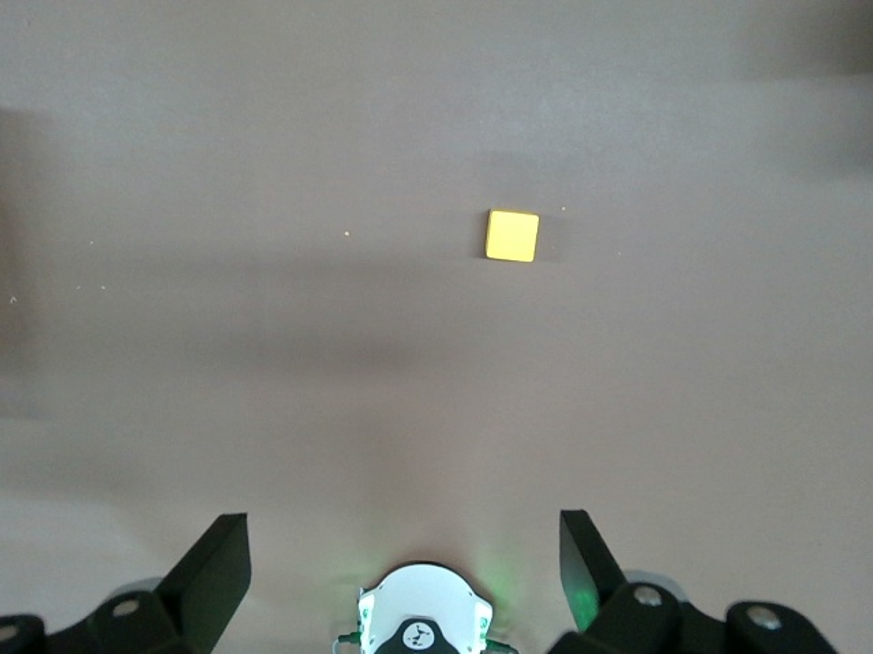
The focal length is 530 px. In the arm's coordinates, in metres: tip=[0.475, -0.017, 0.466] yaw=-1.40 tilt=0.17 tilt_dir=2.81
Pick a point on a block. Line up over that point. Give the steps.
Block: at (514, 235)
Spot straight below the gripper: (460, 272)
Gap right in the image ≈ 0.059 m
Gap up in the image ≈ 0.049 m
Image right, in the arm's axes = (cos(yaw), sin(yaw)) = (cos(-1.40), sin(-1.40)) = (0.170, -0.985)
Image up, in the arm's axes = (-sin(yaw), cos(yaw)) = (0.985, 0.170)
Move = gap right * image right + gap up * image up = 0.059 * (0.170, -0.985) + 0.049 * (0.985, 0.170) = (0.058, -0.050) m
New position = tip + move = (0.475, -0.017) + (0.058, -0.050) = (0.533, -0.067) m
Distance to move = sqrt(0.058^2 + (-0.050)^2) = 0.077 m
Lined up before the move (within 0.02 m)? 0.077 >= 0.02, so no
